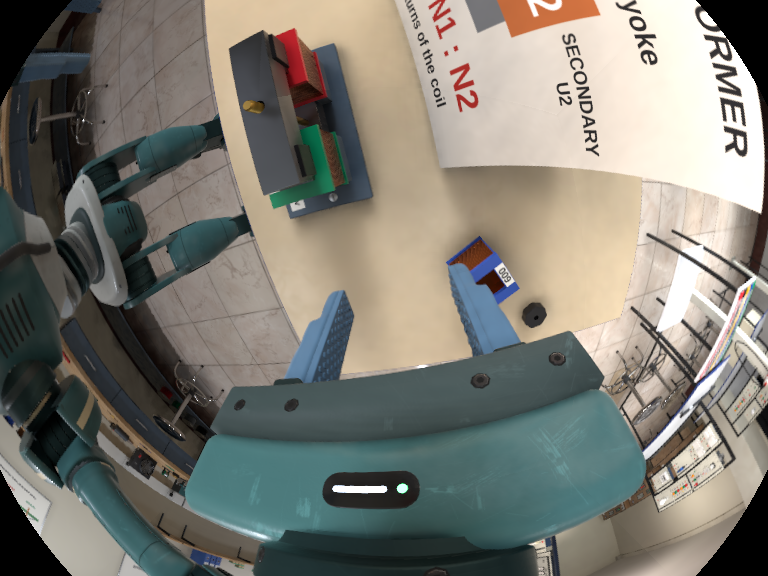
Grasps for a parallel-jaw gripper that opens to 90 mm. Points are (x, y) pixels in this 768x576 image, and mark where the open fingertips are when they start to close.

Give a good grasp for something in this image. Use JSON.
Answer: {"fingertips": [[516, 323], [545, 299]]}

